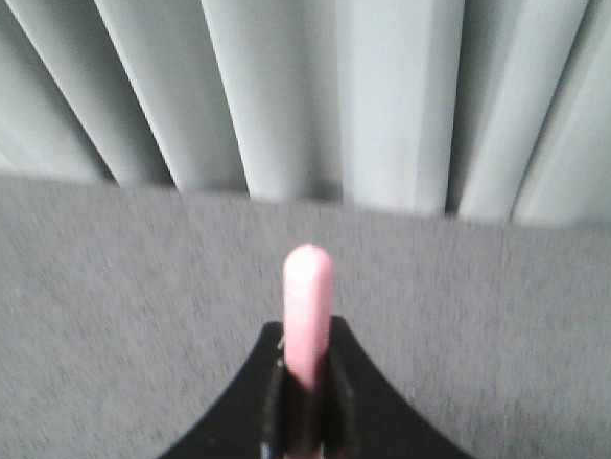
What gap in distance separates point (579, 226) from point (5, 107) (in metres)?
0.512

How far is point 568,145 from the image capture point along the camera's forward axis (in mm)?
368

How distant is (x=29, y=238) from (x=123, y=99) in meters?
0.160

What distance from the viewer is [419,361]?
1.209 feet

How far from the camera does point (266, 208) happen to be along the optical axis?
0.478 meters

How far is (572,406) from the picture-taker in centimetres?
33.7

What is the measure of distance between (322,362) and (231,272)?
35.2cm

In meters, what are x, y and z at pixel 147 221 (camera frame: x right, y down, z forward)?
(-0.150, -0.008, 0.487)

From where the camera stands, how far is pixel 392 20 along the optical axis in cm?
32.9

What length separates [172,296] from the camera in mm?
429

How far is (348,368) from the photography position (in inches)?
3.49

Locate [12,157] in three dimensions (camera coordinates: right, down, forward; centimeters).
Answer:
(-30.4, -7.5, 53.3)

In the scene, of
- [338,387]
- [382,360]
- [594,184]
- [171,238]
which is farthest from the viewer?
[171,238]

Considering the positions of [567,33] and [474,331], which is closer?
[567,33]

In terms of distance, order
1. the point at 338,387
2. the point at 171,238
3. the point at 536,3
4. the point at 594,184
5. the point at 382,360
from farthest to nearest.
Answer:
the point at 171,238 → the point at 594,184 → the point at 382,360 → the point at 536,3 → the point at 338,387

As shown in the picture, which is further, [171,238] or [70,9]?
[171,238]

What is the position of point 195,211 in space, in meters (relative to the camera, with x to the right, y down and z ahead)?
(-0.104, -0.017, 0.487)

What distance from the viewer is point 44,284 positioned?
1.491 ft

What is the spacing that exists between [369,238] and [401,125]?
0.102 meters

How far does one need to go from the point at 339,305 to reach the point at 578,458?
0.181 meters

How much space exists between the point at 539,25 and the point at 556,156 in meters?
0.108

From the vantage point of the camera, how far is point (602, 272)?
15.58 inches

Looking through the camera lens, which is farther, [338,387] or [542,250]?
[542,250]
